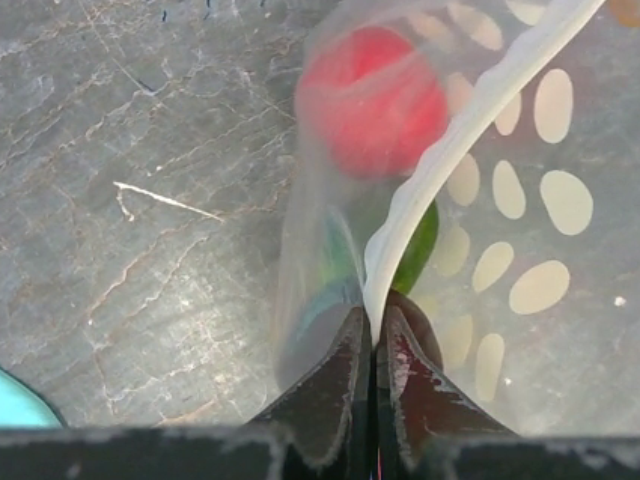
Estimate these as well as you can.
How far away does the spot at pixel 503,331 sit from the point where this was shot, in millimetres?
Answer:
388
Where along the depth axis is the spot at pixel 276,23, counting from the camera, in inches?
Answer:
14.3
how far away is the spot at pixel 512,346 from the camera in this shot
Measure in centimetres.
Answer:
38.9
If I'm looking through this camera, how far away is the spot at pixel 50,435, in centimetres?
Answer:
3.6
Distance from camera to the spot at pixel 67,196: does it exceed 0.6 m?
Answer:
no
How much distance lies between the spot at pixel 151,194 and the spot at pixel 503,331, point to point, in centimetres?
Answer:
24.4
